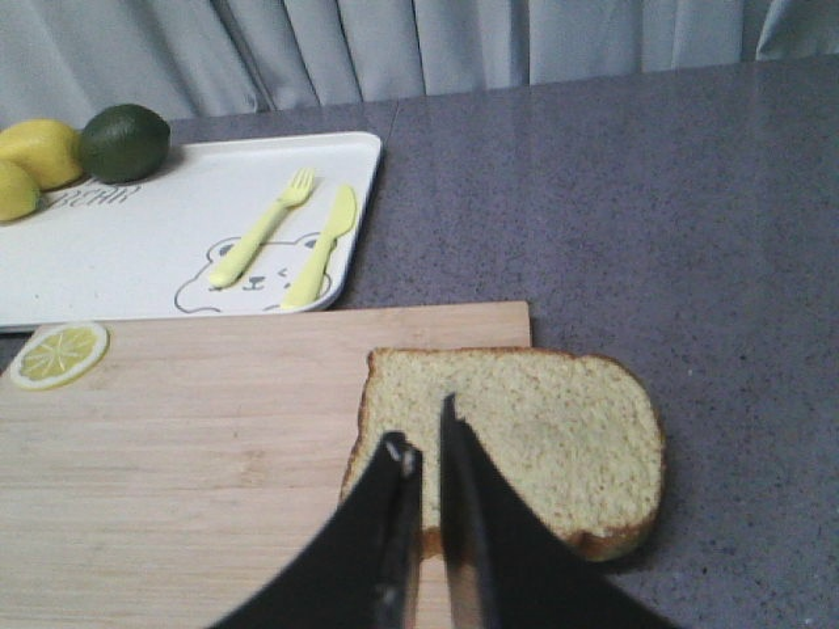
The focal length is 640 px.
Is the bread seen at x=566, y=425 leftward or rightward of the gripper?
Right
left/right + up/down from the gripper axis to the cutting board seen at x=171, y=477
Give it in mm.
Left 127 mm, down 128 mm
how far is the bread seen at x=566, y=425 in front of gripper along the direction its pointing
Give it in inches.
6.4 in
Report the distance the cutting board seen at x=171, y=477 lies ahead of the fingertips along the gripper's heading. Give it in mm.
179 mm
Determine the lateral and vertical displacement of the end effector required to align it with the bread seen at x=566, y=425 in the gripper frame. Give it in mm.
Right 68 mm, down 89 mm
